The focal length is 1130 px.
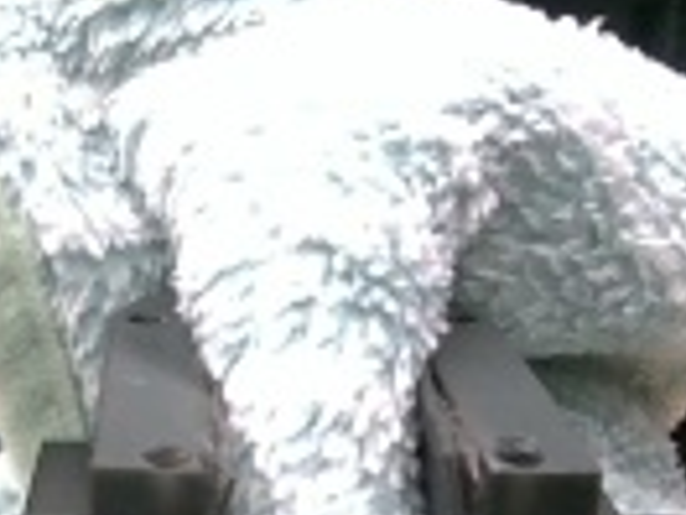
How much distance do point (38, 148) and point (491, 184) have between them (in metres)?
0.038

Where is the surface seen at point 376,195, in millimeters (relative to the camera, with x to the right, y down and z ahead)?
(2, -5, 90)

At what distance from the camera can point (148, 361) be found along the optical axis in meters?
0.085

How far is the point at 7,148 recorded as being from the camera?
0.093 m

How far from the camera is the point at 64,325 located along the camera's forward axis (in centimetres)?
9.3

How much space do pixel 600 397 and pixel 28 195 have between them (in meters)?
0.060

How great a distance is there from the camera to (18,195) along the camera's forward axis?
92mm

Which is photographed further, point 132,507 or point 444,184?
point 444,184

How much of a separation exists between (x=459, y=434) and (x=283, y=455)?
1.3 centimetres

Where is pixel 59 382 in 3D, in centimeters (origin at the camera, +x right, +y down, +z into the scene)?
(-2.4, 1.1, 9.4)

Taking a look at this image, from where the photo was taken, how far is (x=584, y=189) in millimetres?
102

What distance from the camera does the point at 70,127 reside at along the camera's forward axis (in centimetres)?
9.5

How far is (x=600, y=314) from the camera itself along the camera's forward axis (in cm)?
10.9

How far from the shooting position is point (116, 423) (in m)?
0.077

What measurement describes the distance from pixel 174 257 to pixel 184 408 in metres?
0.017

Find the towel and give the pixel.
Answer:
(340, 153)
